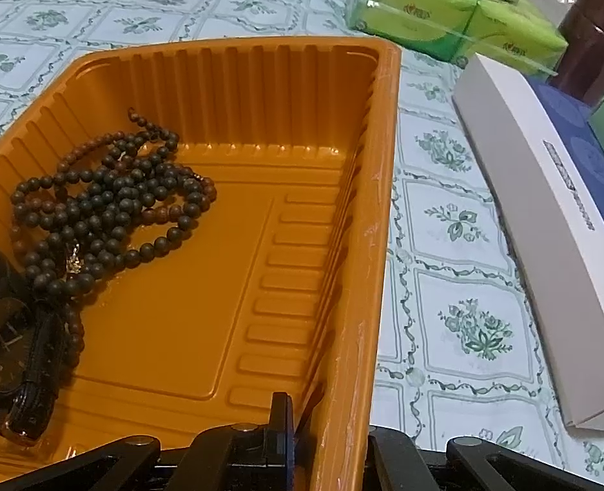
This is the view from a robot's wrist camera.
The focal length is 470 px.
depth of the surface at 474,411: 24.4 cm
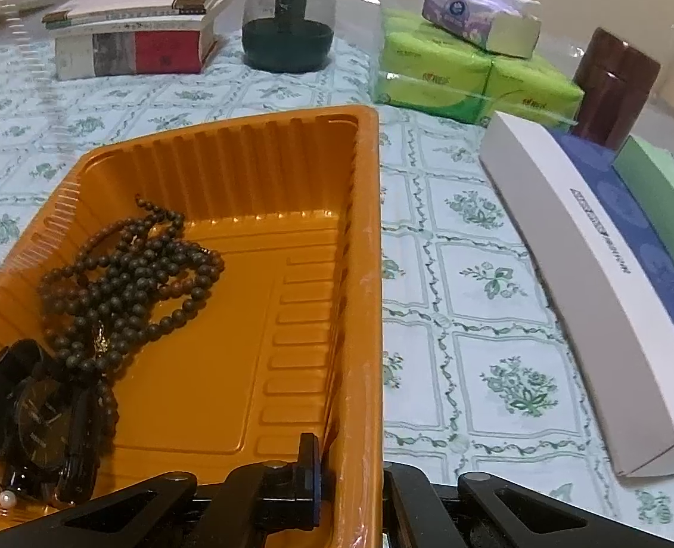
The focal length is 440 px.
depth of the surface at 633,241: 30.1 cm
